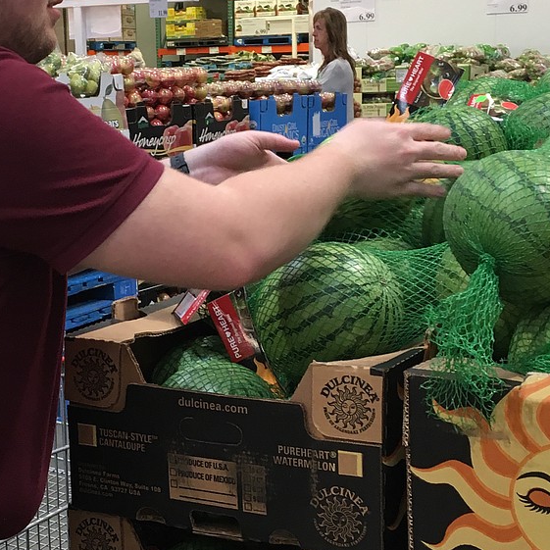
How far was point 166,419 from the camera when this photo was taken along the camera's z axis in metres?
1.39

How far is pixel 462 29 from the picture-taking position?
8.26 meters

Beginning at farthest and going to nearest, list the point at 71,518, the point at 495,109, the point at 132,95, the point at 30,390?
the point at 132,95 → the point at 495,109 → the point at 71,518 → the point at 30,390

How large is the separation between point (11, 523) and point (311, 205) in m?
0.55

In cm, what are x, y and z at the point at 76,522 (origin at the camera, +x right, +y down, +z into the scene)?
(-29, 37, 148)

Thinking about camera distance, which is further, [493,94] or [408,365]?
[493,94]

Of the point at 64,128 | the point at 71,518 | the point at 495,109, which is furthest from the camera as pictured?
the point at 495,109

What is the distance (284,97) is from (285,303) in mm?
4587

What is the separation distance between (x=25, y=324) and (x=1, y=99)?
296 millimetres

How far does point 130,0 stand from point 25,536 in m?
3.67

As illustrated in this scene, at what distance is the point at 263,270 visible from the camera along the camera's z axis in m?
1.20

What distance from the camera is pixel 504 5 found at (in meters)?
8.06

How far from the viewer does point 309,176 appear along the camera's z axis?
1.25 metres

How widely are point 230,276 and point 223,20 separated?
995 centimetres

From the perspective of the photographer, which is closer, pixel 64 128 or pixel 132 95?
pixel 64 128

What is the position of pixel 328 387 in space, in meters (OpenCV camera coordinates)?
(0.06, 0.14, 1.25)

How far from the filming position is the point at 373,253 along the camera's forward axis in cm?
144

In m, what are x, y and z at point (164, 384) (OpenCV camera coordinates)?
(-0.16, 0.16, 1.49)

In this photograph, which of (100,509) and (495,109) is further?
(495,109)

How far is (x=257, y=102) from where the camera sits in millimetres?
5450

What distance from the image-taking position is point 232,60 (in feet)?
28.6

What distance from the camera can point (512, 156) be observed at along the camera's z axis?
138 centimetres

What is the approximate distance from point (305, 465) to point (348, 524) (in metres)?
0.09
